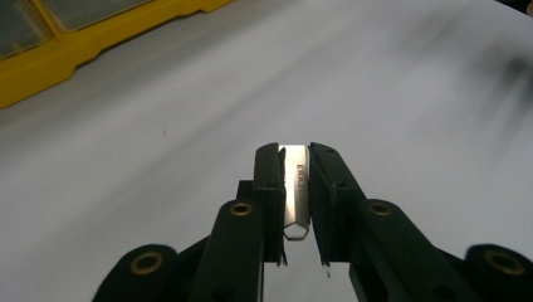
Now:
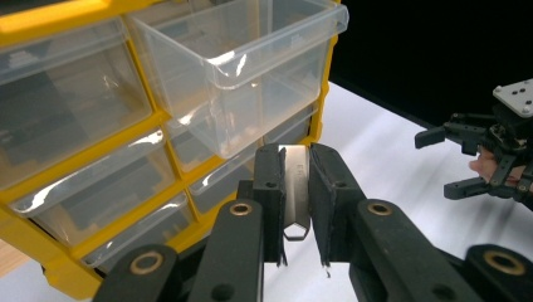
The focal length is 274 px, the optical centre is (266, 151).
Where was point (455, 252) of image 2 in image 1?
[474, 117]
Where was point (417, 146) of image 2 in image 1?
out of view
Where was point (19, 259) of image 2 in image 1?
out of view
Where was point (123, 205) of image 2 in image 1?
out of view
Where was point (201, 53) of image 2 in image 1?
out of view
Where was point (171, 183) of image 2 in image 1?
out of view
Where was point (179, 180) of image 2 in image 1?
out of view
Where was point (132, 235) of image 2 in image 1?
out of view
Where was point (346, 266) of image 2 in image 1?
[313, 126]
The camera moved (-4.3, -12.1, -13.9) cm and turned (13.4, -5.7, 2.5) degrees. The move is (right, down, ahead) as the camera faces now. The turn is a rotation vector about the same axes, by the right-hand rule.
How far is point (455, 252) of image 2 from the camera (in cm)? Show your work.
In image 1: (474, 117)
Lens distortion: small
Corrected for the turn = (474, 117) rotated by (-13.4, 5.7, -2.5) degrees = (519, 171)
Shift in y = 171 - 252 = -81 px
Pixels from centre = 171 - 151 = 20 px
Depth = (focal length × move down - pixels from centre × move ahead) / shift = (274 × (-12.1) - 20 × (-13.9)) / (-81) = (-3315.4 - (-278)) / (-81) = -3037.4 / (-81) = 37.5 cm
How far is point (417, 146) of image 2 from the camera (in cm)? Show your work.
In image 1: out of view, so can't triangulate
Estimated depth ≈ 38.9 cm
